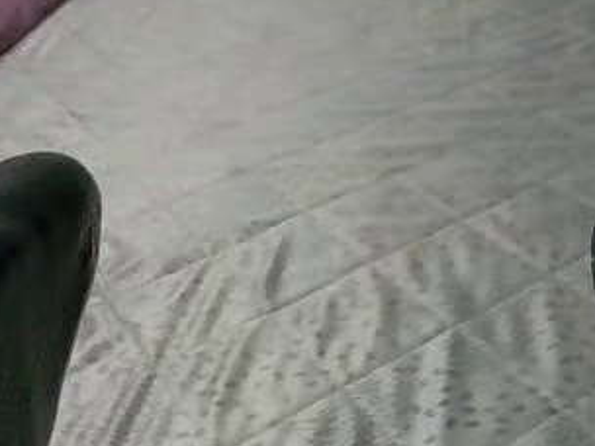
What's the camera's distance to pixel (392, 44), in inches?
38.8 inches.
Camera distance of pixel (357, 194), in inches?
29.0 inches.
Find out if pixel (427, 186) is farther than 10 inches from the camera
Yes.
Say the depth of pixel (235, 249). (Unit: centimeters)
68.9 centimeters.
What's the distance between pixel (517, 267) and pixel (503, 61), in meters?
0.364 meters.
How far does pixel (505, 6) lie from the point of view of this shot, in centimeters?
103.5 centimeters.
